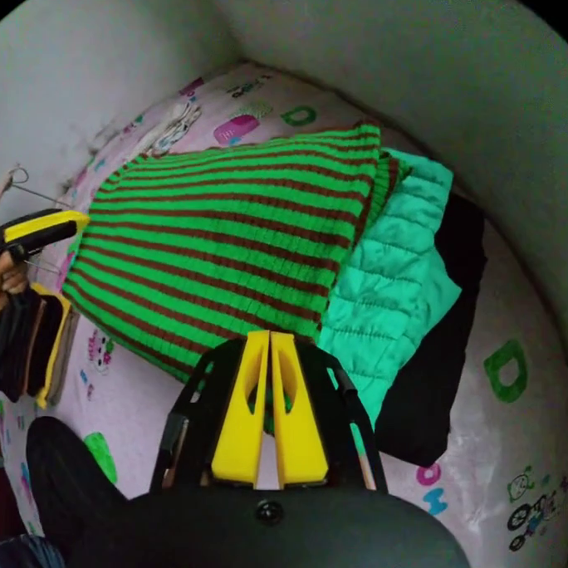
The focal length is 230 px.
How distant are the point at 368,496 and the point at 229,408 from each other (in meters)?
0.05

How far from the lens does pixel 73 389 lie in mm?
384

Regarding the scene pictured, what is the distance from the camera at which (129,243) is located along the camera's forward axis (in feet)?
0.73

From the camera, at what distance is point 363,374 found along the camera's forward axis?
0.485 ft

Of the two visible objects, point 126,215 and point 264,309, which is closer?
point 264,309

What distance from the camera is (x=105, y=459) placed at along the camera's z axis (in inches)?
11.97

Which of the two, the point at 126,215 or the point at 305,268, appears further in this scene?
the point at 126,215

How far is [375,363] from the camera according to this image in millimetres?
149

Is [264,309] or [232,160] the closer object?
[264,309]

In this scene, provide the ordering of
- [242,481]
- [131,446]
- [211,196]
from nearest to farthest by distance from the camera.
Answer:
1. [242,481]
2. [211,196]
3. [131,446]

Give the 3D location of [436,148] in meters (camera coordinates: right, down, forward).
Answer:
(0.277, -0.261, 0.347)

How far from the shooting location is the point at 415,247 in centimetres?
17.9

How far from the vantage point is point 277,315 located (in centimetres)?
15.5

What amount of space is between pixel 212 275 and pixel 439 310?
205 millimetres

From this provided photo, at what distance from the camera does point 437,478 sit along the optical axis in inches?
7.62

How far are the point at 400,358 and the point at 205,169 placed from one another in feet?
0.84

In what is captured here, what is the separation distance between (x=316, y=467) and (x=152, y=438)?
0.40m

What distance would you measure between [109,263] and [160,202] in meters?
0.09

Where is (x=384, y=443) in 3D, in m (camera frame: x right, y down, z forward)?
(0.107, 0.156, 0.188)

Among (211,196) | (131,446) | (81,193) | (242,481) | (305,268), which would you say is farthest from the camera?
(81,193)

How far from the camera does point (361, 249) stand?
0.613 ft

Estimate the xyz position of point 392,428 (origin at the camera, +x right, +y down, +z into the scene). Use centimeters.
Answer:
(11.0, 13.6, 18.5)

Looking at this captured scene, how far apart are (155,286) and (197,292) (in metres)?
0.05
